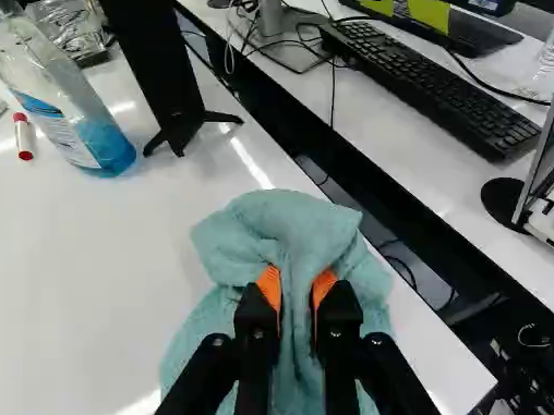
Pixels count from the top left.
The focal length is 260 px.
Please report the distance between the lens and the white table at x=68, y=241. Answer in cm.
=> approximately 31.4cm
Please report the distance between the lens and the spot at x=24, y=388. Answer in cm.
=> approximately 22.0cm
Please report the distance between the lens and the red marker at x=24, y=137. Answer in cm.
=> approximately 42.3cm
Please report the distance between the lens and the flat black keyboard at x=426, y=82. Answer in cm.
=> approximately 42.8cm
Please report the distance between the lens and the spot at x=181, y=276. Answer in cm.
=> approximately 27.9cm
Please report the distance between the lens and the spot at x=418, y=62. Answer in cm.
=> approximately 47.2cm
